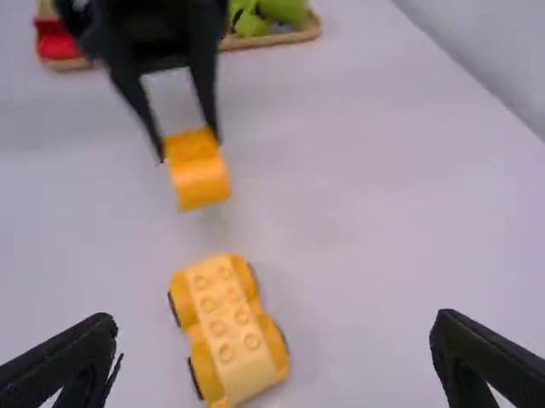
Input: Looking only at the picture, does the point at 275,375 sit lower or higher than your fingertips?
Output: lower
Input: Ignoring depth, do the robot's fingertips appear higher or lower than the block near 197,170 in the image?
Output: lower
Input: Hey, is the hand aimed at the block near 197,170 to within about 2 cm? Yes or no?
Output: no
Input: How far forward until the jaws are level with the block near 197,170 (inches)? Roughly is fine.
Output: 4 in
